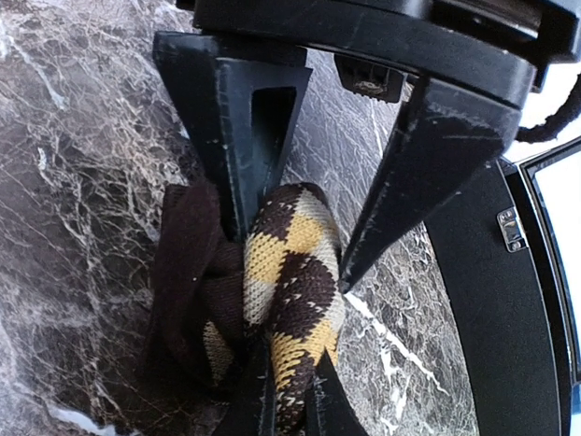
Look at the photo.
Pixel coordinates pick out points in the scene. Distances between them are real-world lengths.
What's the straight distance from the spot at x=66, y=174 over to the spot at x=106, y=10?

9.6 centimeters

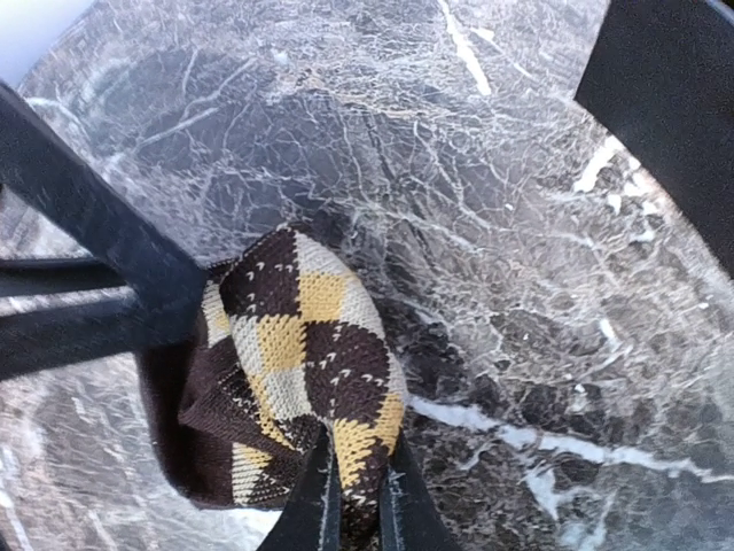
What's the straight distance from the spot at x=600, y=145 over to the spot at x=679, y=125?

3.7 centimeters

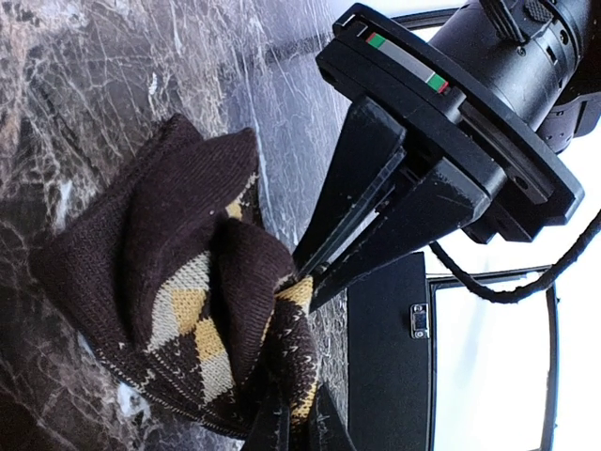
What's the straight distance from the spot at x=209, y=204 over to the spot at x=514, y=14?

11.2 centimeters

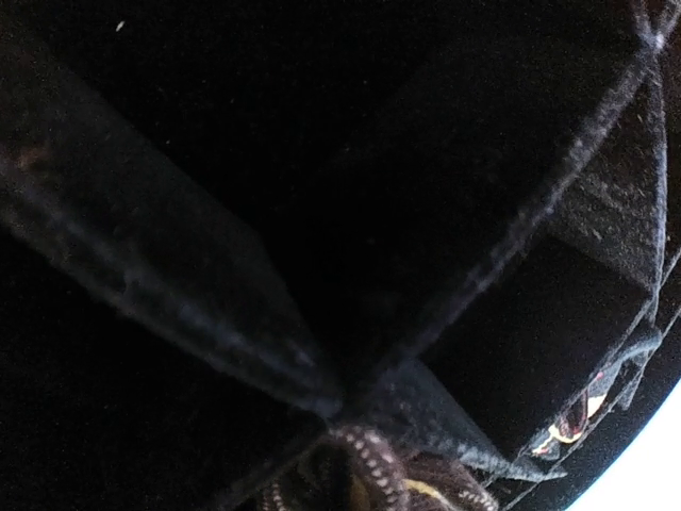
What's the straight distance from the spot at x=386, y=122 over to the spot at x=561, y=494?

26.4 centimeters

